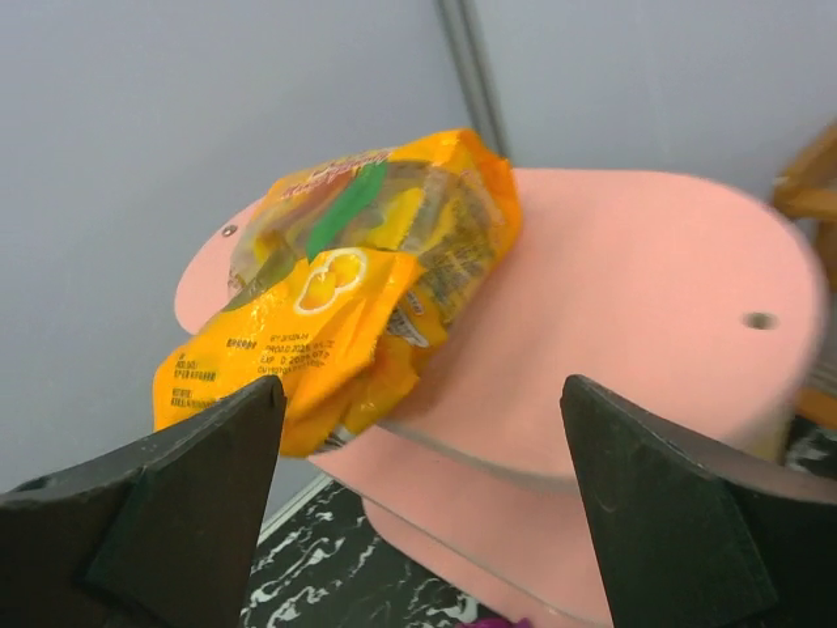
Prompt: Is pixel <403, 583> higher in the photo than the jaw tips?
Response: no

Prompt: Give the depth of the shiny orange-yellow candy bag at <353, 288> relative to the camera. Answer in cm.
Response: approximately 17.9 centimeters

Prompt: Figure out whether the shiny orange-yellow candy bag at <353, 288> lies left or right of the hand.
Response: left

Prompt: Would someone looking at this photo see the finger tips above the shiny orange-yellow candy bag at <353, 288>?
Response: no

